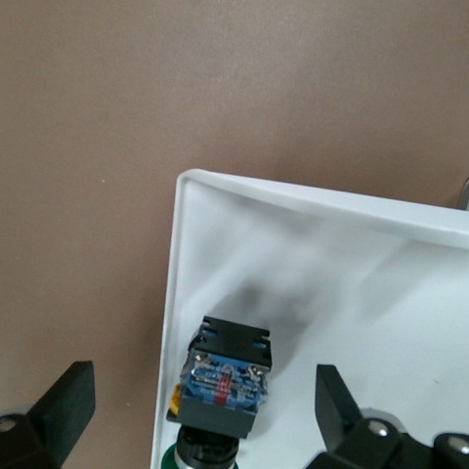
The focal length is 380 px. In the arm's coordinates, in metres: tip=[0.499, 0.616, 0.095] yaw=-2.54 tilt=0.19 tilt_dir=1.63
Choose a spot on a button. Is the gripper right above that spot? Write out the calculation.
Button: at (226, 377)
Going straight down, the gripper lands at: (208, 373)
Error right in the image: about 0.008 m
Error up in the image: about -0.001 m
Image right, in the arm's axes = (cos(yaw), sin(yaw)) = (cos(-2.54), sin(-2.54)) = (-0.824, -0.566)
Image up, in the arm's axes = (-sin(yaw), cos(yaw)) = (0.566, -0.824)
Move = error right * image right + error up * image up = 0.008 * (-0.824, -0.566) + (-0.001) * (0.566, -0.824) = (-0.007, -0.004) m
Goal = tip + move = (0.499, 0.616) + (-0.007, -0.004) = (0.492, 0.612) m
Distance to move = sqrt((-0.007)^2 + (-0.004)^2) = 0.008 m
Lined up (within 0.02 m)? 0.008 < 0.02, so yes
